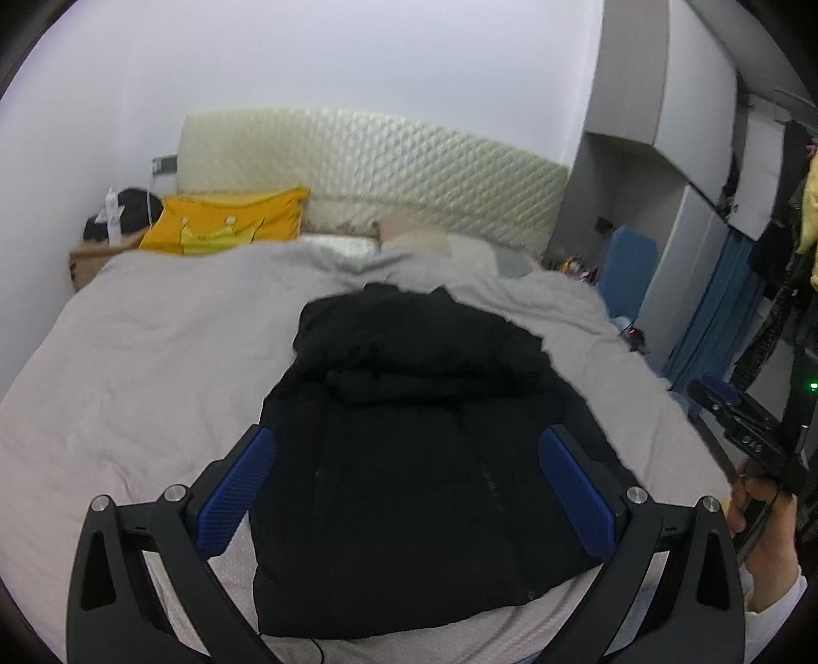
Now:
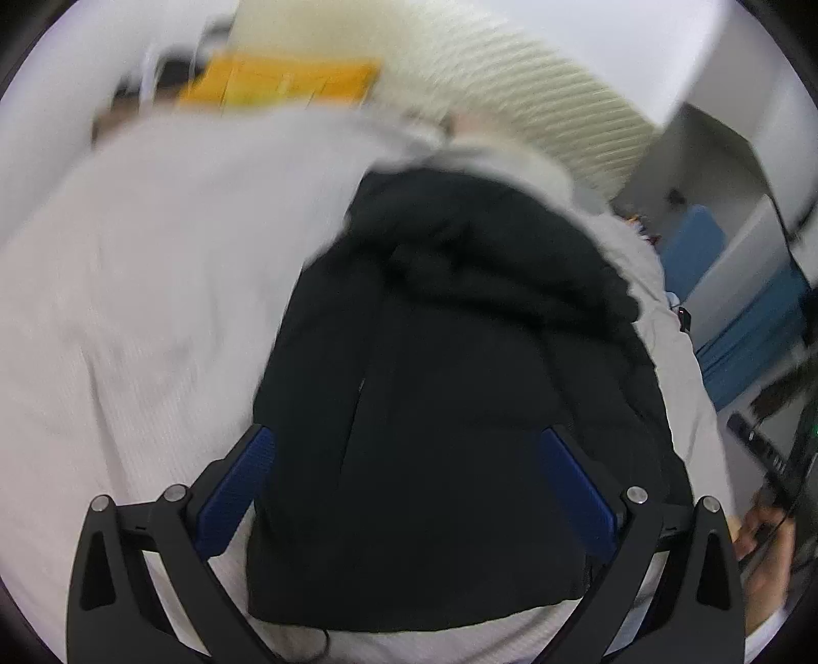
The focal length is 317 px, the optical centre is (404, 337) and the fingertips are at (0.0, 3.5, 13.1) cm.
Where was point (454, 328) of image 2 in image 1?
[378, 423]
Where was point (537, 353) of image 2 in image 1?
[454, 425]
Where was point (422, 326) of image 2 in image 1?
[353, 427]
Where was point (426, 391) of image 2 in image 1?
[361, 472]
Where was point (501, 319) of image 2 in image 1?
[416, 407]
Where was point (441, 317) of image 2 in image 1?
[368, 417]
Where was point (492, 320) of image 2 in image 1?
[409, 410]
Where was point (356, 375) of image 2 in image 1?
[311, 469]
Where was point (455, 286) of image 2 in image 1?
[374, 393]
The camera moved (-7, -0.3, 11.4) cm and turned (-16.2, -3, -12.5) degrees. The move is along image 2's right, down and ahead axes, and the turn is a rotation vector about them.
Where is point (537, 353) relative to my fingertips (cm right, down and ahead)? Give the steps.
Match in image 1: (454, 425)
Lens distortion: too large to triangulate
Depth ≈ 30.9 cm
Right of the camera ≈ 13.8 cm
Down from the camera ≈ 1.7 cm
Offset = (right, down, depth) - fingertips = (13.8, 1.7, 30.9) - (0.0, 3.5, 13.1) = (13.8, -1.8, 17.8) cm
Between the fingers? no
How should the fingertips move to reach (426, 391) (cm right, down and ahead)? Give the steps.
Match in image 1: (361, 472)
Lens distortion: too large to triangulate
Depth ≈ 24.4 cm
Right of the camera = (x - centre x) × depth / focal length = (426 - 404) × 24.4 / 317 = 1.7 cm
Down from the camera = (y - centre y) × depth / focal length = (391 - 337) × 24.4 / 317 = 4.2 cm
Offset = (right, down, depth) - fingertips = (1.7, 4.2, 24.4) - (0.0, 3.5, 13.1) = (1.7, 0.7, 11.3) cm
Between the fingers? no
